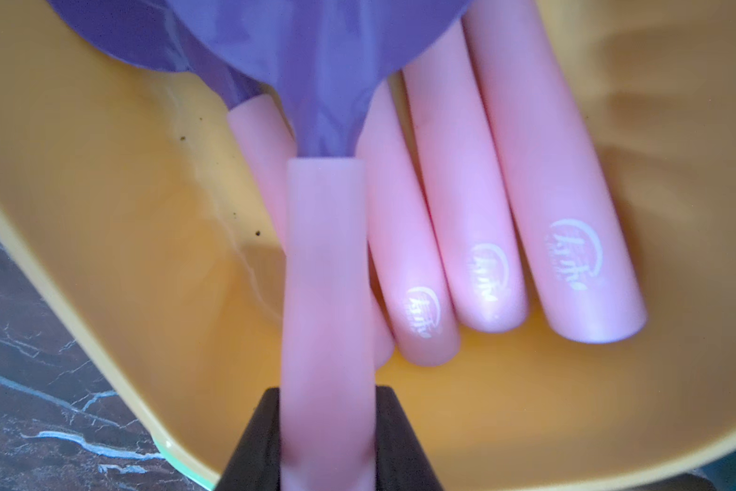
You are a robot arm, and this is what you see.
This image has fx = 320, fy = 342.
How do I get my jaws over to the matt plastic yellow tub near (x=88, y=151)? Need all three directions. In mm, please.
Answer:
66 millimeters to the left, 66 millimeters up and 24 millimeters forward in the gripper frame.
